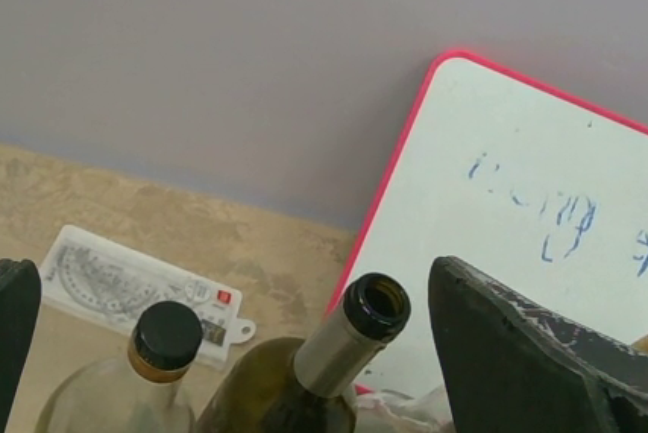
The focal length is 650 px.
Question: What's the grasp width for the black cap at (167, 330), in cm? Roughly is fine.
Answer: Somewhere near 3 centimeters.

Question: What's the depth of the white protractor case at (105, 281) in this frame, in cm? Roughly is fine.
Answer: I'd estimate 57 centimeters.

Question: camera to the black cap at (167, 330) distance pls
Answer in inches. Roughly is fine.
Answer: Approximately 11 inches.

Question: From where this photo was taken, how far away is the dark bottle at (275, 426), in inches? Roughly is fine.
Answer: Somewhere near 13 inches.

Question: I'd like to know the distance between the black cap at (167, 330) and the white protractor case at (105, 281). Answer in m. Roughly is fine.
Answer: Straight line: 0.31 meters.

